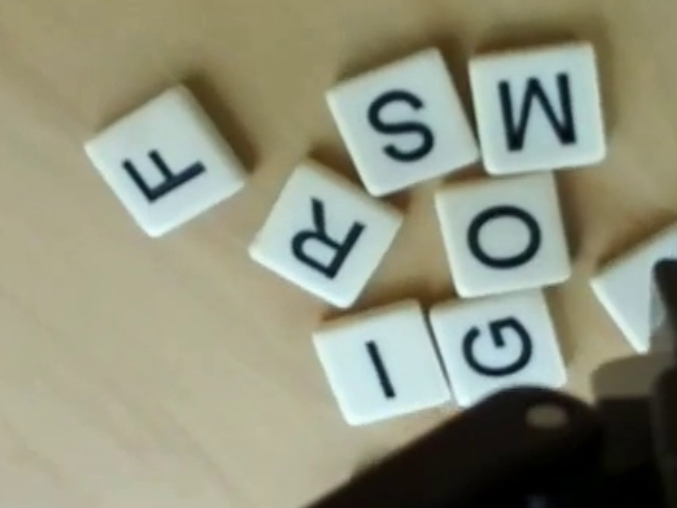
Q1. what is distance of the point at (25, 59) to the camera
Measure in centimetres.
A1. about 18.2 cm

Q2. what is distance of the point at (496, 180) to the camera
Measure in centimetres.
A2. about 17.1 cm

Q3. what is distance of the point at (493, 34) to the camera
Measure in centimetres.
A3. about 16.6 cm

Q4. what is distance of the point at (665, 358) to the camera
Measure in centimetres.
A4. about 14.5 cm

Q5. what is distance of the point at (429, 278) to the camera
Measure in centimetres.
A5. about 18.4 cm

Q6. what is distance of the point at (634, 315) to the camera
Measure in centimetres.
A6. about 17.7 cm

